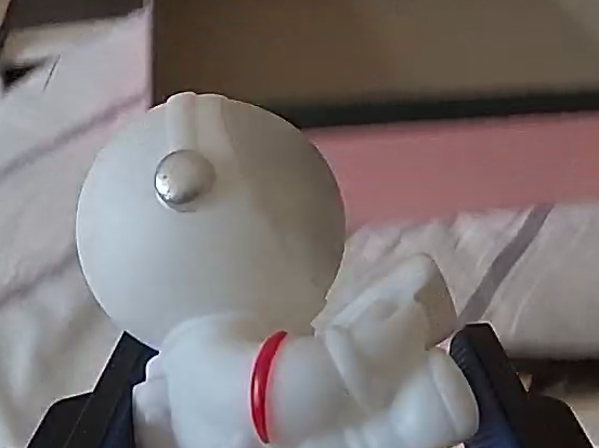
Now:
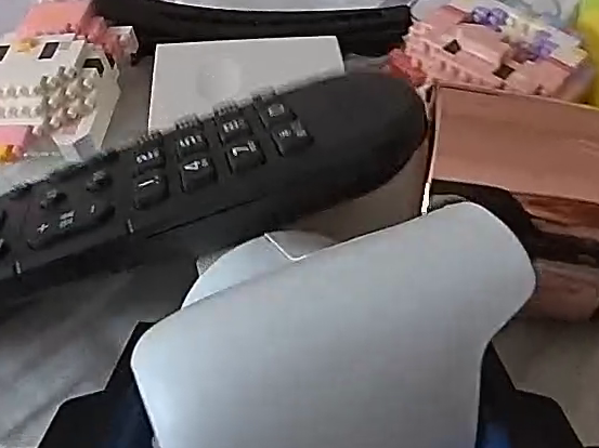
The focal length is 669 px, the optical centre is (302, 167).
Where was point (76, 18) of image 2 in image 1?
hidden
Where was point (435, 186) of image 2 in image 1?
out of view
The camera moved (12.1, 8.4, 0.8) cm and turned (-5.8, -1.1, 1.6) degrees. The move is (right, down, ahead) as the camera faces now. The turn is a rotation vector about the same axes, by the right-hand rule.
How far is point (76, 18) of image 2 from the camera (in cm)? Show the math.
Match in image 1: hidden, so can't triangulate
Depth by eye ≈ 17.5 cm
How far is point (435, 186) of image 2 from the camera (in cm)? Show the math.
Match in image 1: out of view, so can't triangulate
Depth by eye ≈ 11.5 cm
